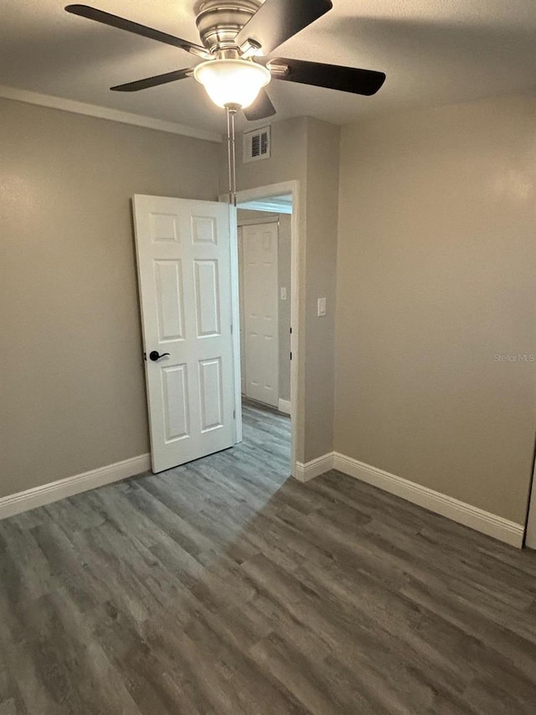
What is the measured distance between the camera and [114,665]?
70.1 inches

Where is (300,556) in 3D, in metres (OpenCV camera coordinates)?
(0.18, 1.08, 2.43)

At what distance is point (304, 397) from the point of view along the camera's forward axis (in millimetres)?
3150

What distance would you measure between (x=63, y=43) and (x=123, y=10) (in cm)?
41

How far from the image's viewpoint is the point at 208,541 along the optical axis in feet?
8.39

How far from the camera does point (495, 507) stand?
8.47ft

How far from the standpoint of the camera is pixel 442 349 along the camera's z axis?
2.69 m

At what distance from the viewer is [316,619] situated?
2.00 meters

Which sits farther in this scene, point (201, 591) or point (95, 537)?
point (95, 537)

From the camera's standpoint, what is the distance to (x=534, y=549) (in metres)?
2.48

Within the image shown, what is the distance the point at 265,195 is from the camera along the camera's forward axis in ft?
10.2

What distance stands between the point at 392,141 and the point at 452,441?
6.17 feet

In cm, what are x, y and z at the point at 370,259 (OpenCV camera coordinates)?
(69, -66, 298)

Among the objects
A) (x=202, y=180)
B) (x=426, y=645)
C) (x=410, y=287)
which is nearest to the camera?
(x=426, y=645)

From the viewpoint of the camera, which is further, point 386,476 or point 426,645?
point 386,476

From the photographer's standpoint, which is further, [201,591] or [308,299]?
[308,299]

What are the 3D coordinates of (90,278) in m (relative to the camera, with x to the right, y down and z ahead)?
(-1.17, -0.52, 2.94)

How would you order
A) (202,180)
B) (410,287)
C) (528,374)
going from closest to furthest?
(528,374) < (410,287) < (202,180)

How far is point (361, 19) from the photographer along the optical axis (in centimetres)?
159

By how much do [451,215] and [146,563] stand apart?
2557mm

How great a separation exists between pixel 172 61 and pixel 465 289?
6.20 ft

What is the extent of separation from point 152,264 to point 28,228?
77 cm

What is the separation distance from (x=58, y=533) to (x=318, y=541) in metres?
1.54
